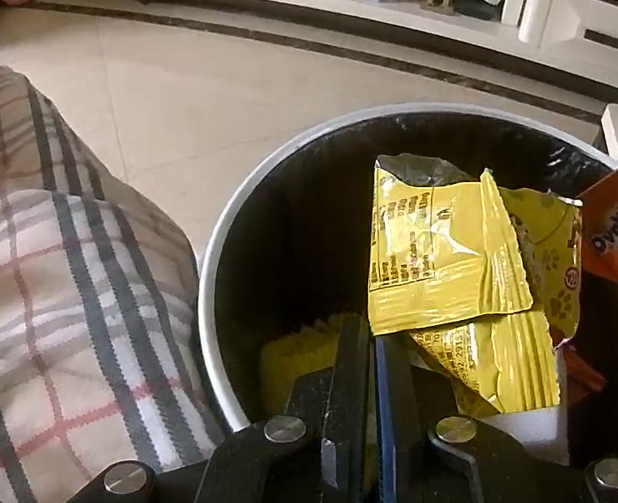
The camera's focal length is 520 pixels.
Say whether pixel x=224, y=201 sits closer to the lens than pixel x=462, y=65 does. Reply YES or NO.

YES

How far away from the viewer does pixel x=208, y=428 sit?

~6 inches

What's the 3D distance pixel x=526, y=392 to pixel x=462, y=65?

~51 inches

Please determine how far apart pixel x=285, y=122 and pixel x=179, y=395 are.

~38 inches

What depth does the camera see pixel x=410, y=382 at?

~4 inches

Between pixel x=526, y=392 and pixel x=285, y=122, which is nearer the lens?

Pixel x=526, y=392

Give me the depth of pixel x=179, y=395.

~6 inches

